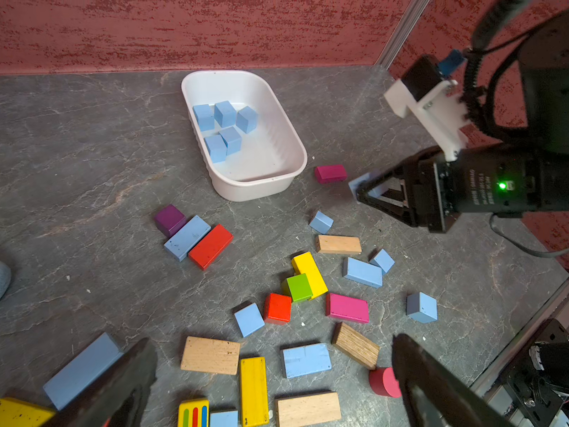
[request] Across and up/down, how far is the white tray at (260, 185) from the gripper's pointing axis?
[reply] 2.1 centimeters to the left, 4.0 centimeters down.
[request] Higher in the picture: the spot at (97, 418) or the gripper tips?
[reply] The gripper tips.
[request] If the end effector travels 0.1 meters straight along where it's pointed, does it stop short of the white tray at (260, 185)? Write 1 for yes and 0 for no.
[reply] 1
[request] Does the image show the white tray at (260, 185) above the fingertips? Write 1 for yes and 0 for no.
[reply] 1.
